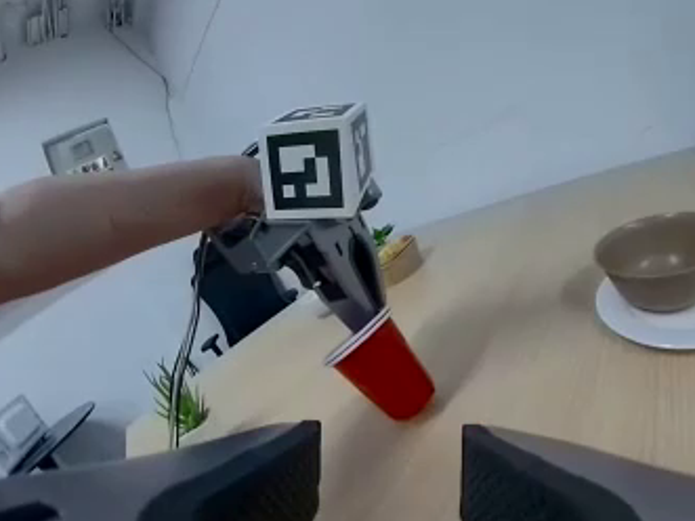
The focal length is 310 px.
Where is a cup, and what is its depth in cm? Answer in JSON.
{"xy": [391, 368], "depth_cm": 24.7}
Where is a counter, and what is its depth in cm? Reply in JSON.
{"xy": [561, 381], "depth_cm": 21.8}
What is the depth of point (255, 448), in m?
0.071
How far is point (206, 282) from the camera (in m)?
1.876
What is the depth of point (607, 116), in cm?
60.9
